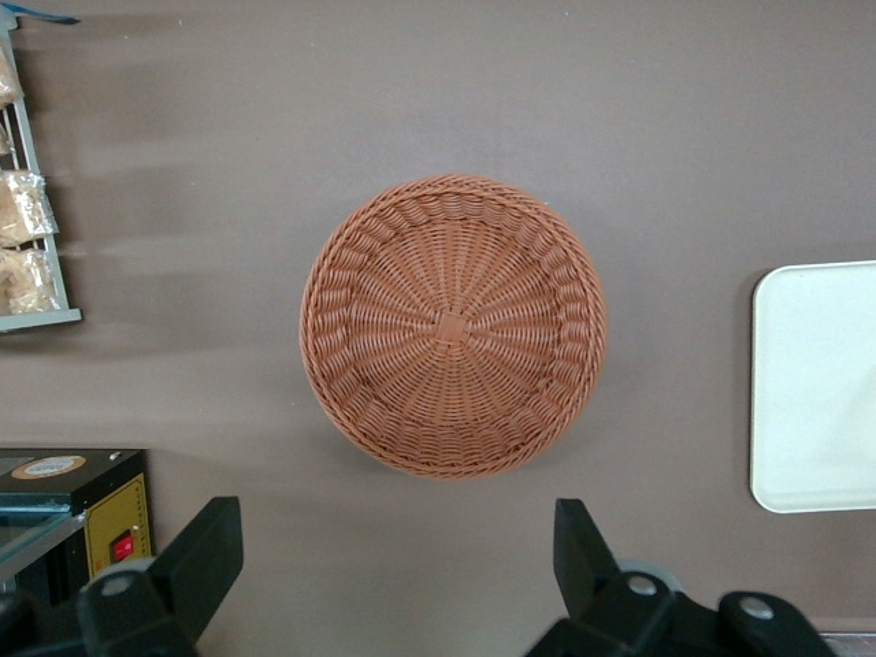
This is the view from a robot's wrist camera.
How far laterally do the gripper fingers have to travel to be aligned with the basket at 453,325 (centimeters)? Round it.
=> 3 cm right.
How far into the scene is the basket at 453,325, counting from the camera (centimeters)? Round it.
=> ~55 cm.
